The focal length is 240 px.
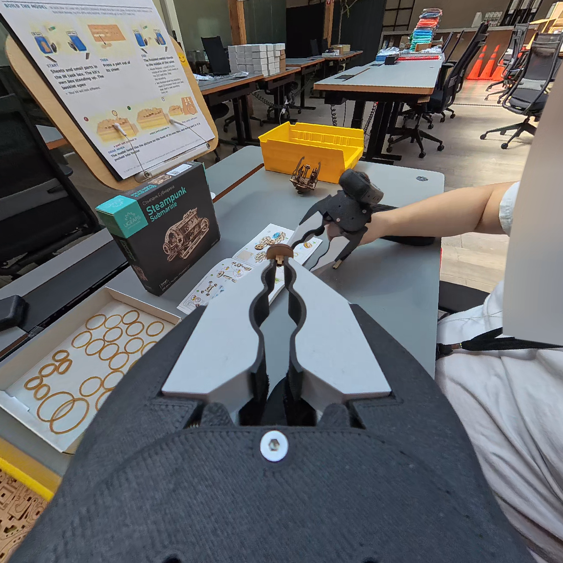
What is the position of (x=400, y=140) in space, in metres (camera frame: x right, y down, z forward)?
(1.621, -1.921, 3.227)

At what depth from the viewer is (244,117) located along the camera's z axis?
320.6cm

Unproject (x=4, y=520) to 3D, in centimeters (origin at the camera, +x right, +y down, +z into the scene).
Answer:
(-26.9, 23.3, 23.0)

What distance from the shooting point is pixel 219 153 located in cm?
321.8

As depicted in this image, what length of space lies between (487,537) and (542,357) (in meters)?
0.33

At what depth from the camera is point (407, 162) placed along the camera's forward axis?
2751 millimetres

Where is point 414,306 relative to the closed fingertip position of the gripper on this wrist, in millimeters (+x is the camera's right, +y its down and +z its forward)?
(229, 58, 254)

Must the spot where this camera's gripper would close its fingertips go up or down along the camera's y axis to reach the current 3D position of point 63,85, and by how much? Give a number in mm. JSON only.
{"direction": "up", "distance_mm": 299}

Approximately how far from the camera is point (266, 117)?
427.7 centimetres

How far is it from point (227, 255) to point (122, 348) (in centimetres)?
25.3

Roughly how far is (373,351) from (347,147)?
3.006 feet

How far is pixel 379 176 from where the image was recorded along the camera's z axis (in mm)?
770

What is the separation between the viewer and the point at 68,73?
381 mm

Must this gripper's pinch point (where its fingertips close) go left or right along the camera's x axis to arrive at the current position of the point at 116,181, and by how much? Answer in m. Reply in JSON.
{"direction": "left", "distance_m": 0.311}

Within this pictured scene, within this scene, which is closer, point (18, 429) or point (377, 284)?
point (18, 429)

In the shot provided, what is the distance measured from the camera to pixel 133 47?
17.79 inches

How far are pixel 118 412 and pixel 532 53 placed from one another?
4.58 m

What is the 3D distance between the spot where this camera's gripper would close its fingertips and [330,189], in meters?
0.64

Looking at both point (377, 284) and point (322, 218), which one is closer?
point (322, 218)

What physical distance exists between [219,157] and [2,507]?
3469mm

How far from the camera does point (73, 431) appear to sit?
0.941 ft

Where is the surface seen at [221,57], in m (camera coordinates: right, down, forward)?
(-0.869, -3.236, 3.405)

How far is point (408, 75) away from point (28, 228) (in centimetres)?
263.3

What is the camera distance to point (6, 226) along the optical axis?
3.349 ft

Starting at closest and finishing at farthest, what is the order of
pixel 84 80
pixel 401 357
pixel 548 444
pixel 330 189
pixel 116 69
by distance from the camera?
pixel 401 357, pixel 548 444, pixel 84 80, pixel 116 69, pixel 330 189

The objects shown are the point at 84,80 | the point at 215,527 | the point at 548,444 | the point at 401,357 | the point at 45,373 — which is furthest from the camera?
the point at 84,80

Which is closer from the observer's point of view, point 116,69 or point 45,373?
point 45,373
